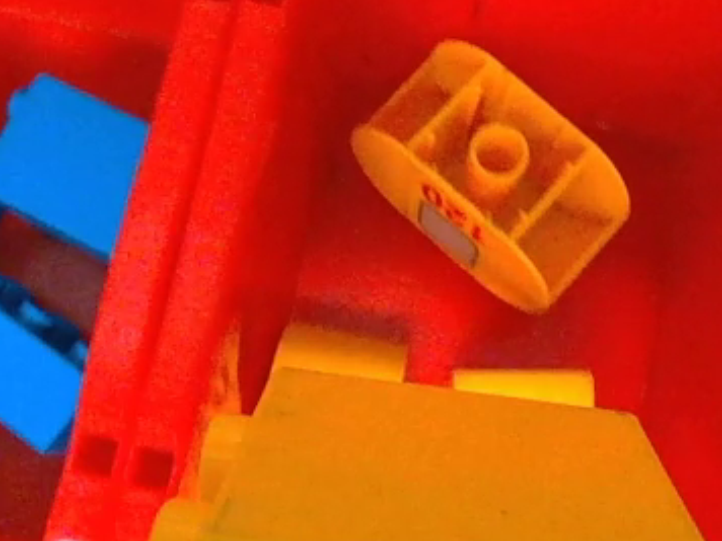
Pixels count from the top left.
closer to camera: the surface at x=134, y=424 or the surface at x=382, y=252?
The surface at x=134, y=424
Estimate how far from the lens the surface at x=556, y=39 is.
7.4 inches
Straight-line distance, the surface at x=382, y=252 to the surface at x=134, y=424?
3.9 inches
